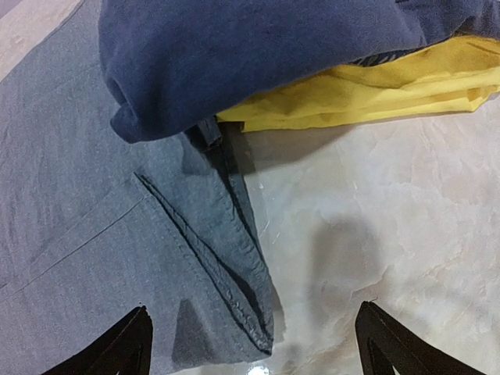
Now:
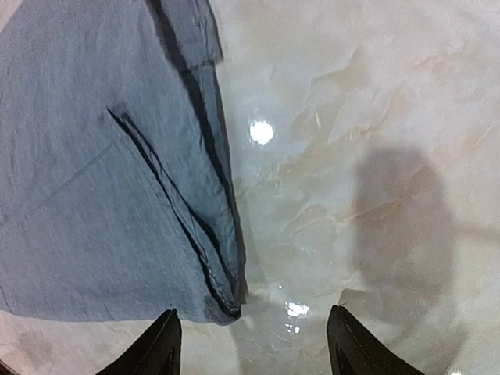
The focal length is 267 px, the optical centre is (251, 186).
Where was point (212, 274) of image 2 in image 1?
moved
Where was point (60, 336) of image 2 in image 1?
out of view
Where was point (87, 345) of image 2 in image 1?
out of view
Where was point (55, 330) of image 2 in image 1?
out of view
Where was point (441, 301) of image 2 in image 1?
out of view
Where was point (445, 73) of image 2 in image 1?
[444, 276]
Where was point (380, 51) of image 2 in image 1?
[404, 266]
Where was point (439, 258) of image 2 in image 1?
out of view
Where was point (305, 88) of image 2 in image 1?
[347, 299]
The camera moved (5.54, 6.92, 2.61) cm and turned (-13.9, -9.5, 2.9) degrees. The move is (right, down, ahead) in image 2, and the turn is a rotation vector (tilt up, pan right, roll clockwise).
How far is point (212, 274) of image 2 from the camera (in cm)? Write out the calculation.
In image 1: it moved, so can't triangulate
Estimated depth ≈ 11.5 cm
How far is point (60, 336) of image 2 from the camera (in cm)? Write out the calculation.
In image 1: out of view, so can't triangulate
Estimated depth ≈ 17.7 cm
